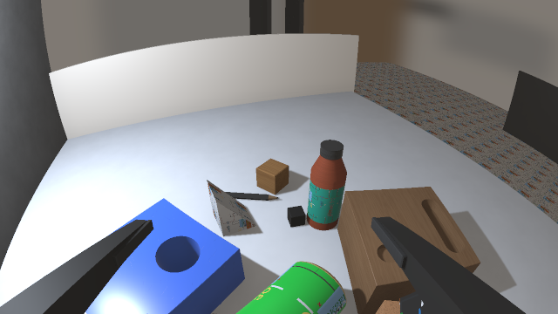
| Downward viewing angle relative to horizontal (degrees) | 31° |
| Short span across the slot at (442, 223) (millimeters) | 29 mm |
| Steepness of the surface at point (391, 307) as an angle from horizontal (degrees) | 0° |
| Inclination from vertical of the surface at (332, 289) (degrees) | 56° |
